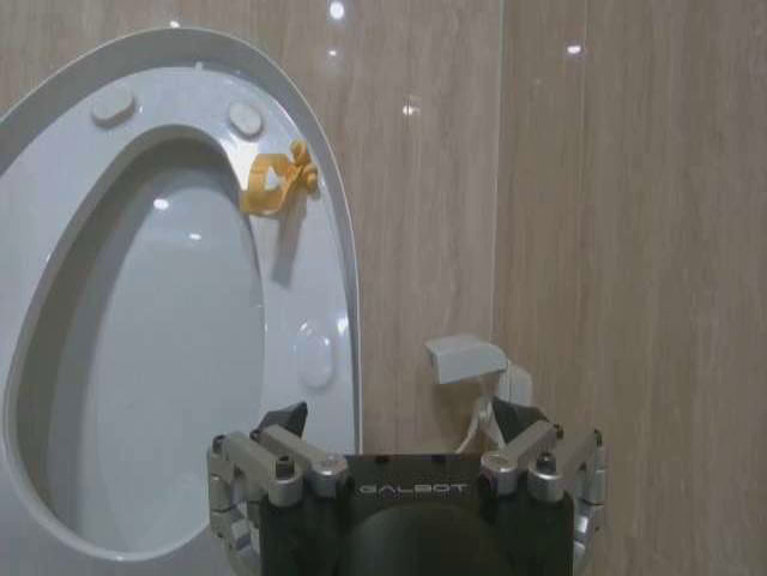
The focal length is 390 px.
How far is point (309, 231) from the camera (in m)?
0.383
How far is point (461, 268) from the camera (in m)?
0.705
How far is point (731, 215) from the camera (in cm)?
34.6
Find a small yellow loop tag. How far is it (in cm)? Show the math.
Location: (261, 201)
Edges: (242, 194), (313, 163)
Size in the image = √((313 − 242)² + (194 − 163)²) = 77 px
True size ≈ 7.0 cm
Depth = focal length × true size / size in the image = 390 × 7.0 / 77 = 35.5 cm
